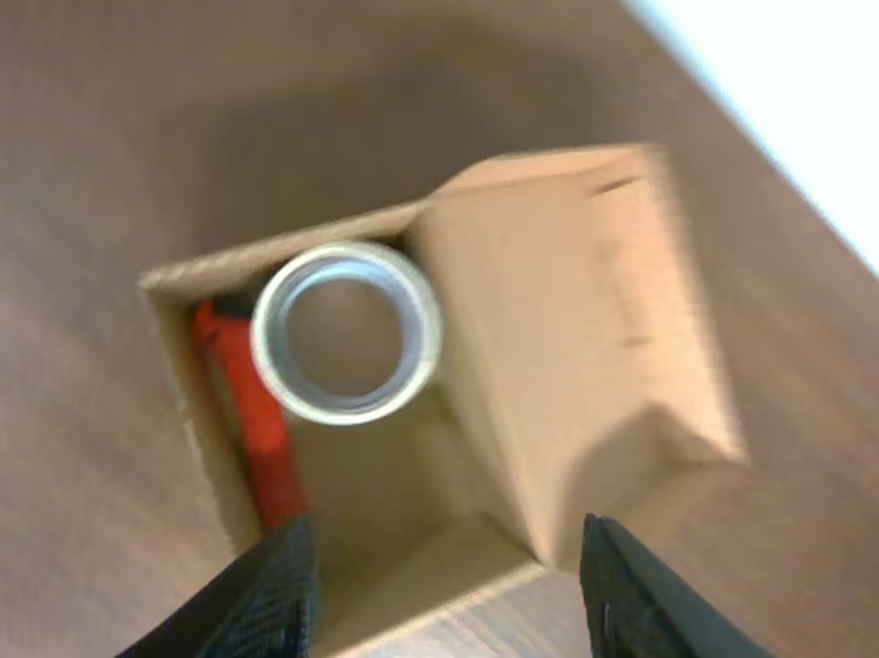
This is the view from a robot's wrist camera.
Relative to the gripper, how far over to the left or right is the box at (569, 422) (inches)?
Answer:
right 2.4 inches
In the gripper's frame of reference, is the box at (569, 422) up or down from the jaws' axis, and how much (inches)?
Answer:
down 4.2 inches
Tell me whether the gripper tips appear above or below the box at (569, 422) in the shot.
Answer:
below
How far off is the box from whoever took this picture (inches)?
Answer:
12.5 inches
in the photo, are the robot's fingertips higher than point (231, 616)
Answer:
yes
